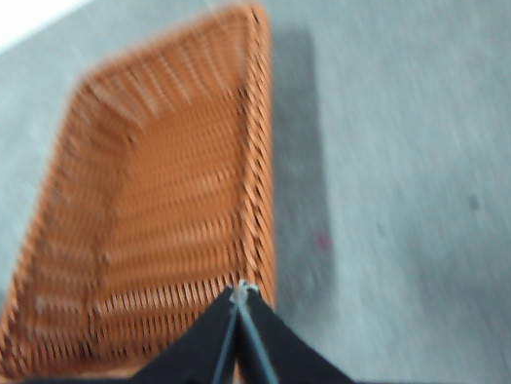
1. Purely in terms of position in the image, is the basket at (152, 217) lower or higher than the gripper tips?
higher
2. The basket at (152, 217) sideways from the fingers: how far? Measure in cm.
left by 7.1 centimeters
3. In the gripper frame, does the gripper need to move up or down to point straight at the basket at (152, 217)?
down
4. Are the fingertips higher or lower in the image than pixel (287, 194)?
lower
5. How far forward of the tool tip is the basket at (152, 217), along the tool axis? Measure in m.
0.206 meters
